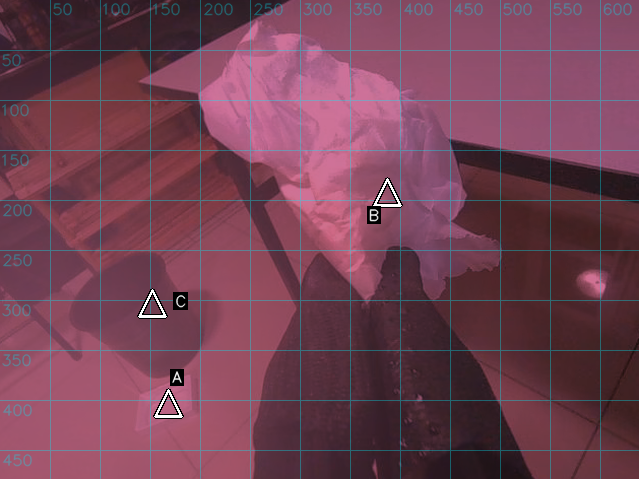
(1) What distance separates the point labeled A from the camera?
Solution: It's roughly 0.981 m from the lens.
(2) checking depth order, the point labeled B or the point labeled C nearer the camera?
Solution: Pretty sure it's the point labeled B.
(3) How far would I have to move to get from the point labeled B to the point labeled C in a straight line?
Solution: I'd say 0.946 m.
